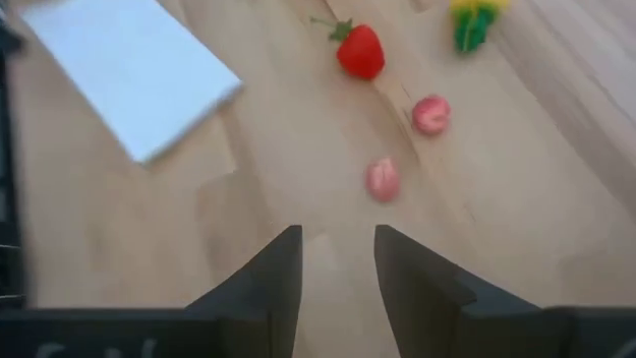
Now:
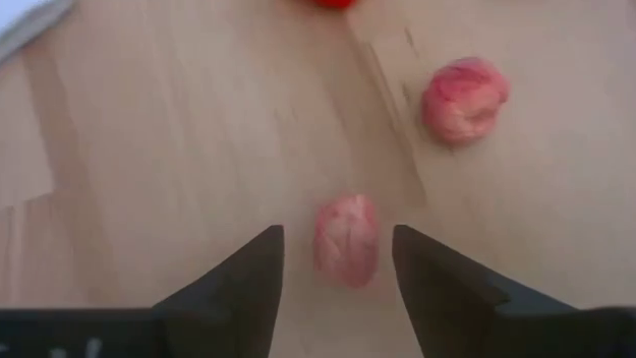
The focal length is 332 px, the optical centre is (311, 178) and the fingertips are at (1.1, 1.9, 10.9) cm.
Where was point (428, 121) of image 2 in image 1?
[415, 123]
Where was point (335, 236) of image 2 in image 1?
[377, 174]
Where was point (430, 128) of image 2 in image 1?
[417, 126]
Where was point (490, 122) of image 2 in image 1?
[444, 122]
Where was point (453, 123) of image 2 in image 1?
[426, 122]
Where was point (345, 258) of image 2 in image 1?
[383, 183]
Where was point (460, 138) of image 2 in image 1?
[431, 129]
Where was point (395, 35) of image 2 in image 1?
[397, 88]
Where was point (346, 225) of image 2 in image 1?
[382, 169]
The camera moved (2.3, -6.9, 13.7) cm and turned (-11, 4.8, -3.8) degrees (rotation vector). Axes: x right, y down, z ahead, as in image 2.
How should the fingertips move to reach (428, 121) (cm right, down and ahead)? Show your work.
In image 1: (415, 123)
Lens distortion: small
Corrected for the turn = (415, 123) rotated by (11, -4.8, 3.8) degrees = (395, 63)
Disparity in y = 63 - 121 = -58 px
Pixels from centre = 63 - 178 = -115 px
Depth = (focal length * move down - pixels from centre * move ahead) / disparity = (332 * (-6.9) - (-115) * 13.7) / (-58) = (-2290.8 - (-1575.5)) / (-58) = -715.3 / (-58) = 12.3 cm
Right of the camera = (x - centre x) * depth / focal length = (428 - 311) * 12.3 / 332 = 4.3 cm
Down from the camera = (y - centre y) * depth / focal length = (121 - 178) * 12.3 / 332 = -2.1 cm
Offset = (right, down, depth) - fingertips = (4.3, -2.1, 12.3) - (1.1, 1.9, 10.9) = (3.2, -4.0, 1.4) cm
Between the fingers? no
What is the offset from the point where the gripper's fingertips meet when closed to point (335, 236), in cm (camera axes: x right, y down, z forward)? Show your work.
In image 1: (377, 174)
Lens distortion: small
Corrected for the turn = (377, 174) rotated by (11, -4.8, 3.8) degrees = (352, 113)
Disparity in y = 113 - 236 = -123 px
Pixels from centre = 113 - 178 = -65 px
Depth = (focal length * move down - pixels from centre * move ahead) / disparity = (332 * (-6.9) - (-65) * 13.7) / (-123) = (-2290.8 - (-890.5)) / (-123) = -1400.3 / (-123) = 11.4 cm
Right of the camera = (x - centre x) * depth / focal length = (335 - 311) * 11.4 / 332 = 0.8 cm
Down from the camera = (y - centre y) * depth / focal length = (236 - 178) * 11.4 / 332 = 2.0 cm
Offset = (right, down, depth) - fingertips = (0.8, 2.0, 11.4) - (1.1, 1.9, 10.9) = (-0.3, 0.1, 0.5) cm
Between the fingers? yes
